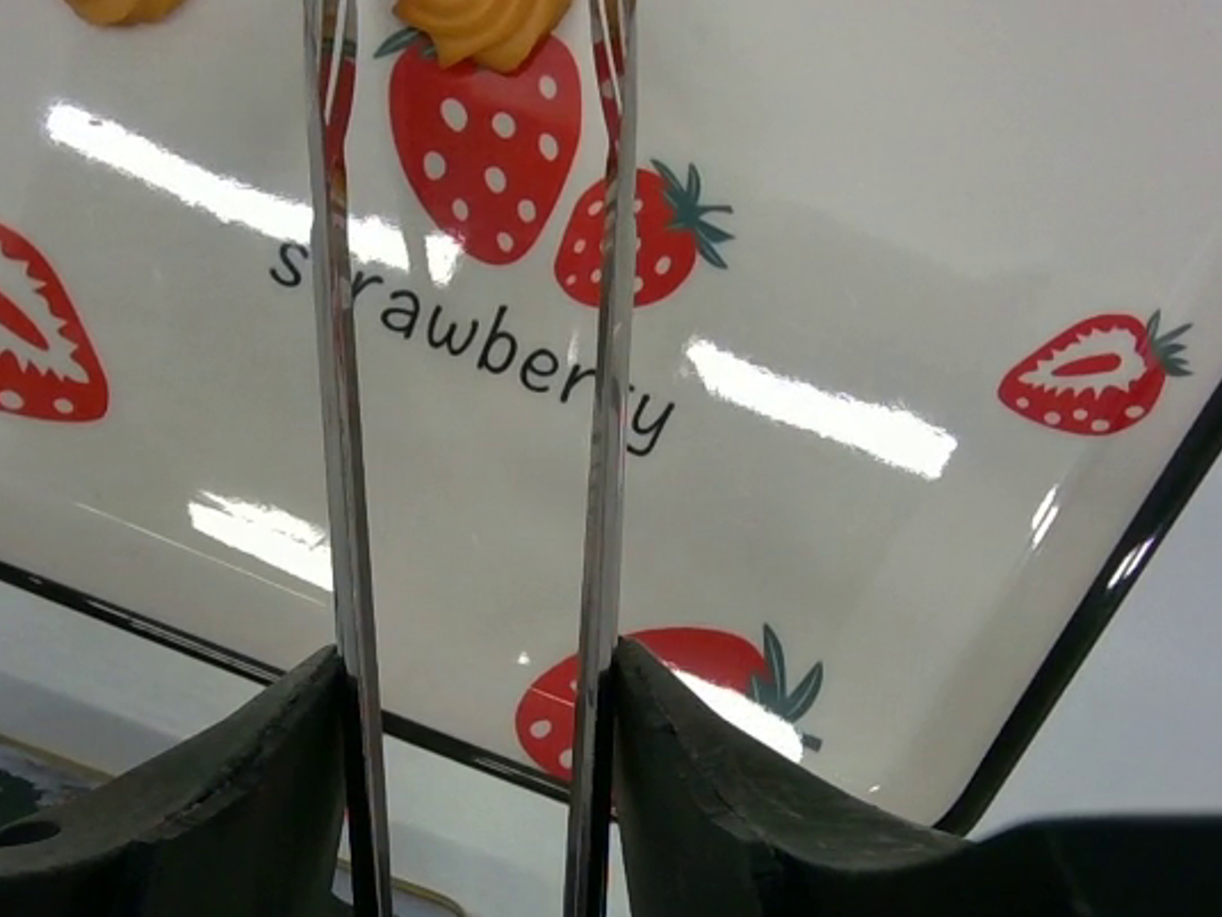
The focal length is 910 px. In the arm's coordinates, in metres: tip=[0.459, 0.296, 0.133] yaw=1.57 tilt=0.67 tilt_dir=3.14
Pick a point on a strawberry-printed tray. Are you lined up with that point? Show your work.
Strawberry-printed tray: at (935, 263)
Spot straight below the gripper: (493, 543)
Error right in the picture ≈ 0.111 m
Error up in the picture ≈ 0.070 m
Picture right, in the arm's axes = (cos(yaw), sin(yaw)) = (cos(1.57), sin(1.57)) = (0.001, 1.000)
Picture up, in the arm's axes = (-sin(yaw), cos(yaw)) = (-1.000, 0.001)
Move = error right · picture right + error up · picture up = 0.111 · (0.001, 1.000) + 0.070 · (-1.000, 0.001) = (-0.070, 0.111) m
New position = tip + move = (0.459, 0.296) + (-0.070, 0.111) = (0.389, 0.407) m
Length of the move = √((-0.070)² + 0.111²) = 0.131 m
Lined up (within 0.02 m)? 0.131 ≥ 0.02, so no
